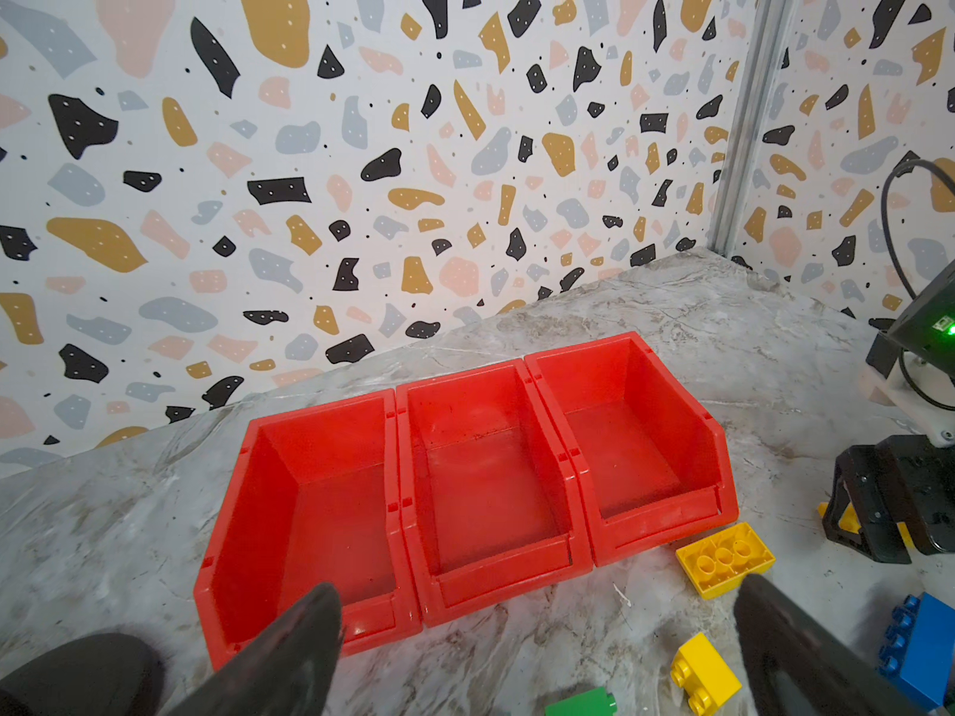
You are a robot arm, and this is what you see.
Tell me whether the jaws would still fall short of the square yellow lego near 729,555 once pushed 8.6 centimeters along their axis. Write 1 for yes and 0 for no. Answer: 1
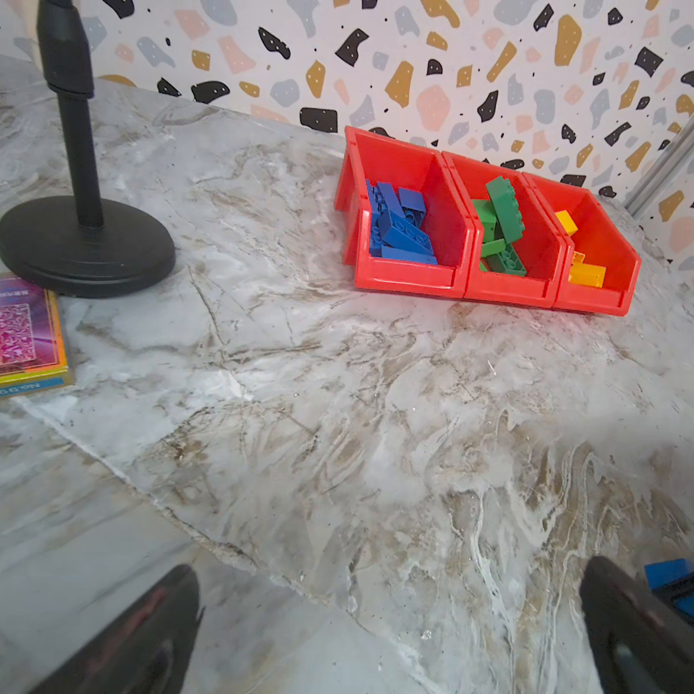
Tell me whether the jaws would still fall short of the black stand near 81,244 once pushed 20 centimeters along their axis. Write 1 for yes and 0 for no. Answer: 1
